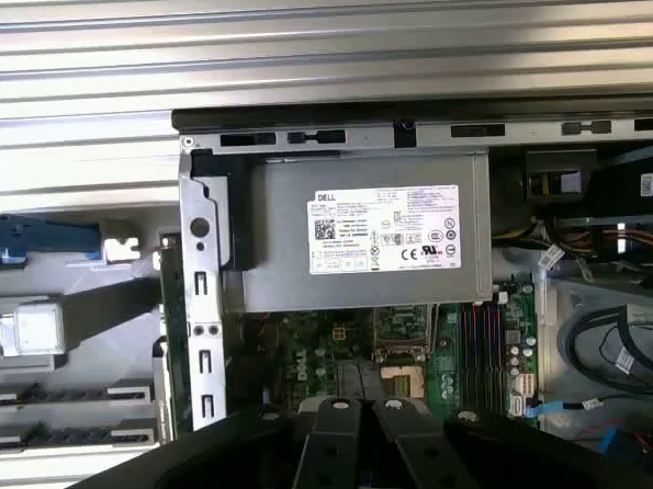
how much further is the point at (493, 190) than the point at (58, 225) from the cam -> 8.5 centimetres
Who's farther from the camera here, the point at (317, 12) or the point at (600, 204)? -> The point at (317, 12)
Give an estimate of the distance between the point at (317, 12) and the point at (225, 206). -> 24.8 centimetres
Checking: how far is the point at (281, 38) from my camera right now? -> 37.4 centimetres
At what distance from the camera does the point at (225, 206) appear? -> 20.8 centimetres
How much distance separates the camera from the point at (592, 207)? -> 28.6 centimetres
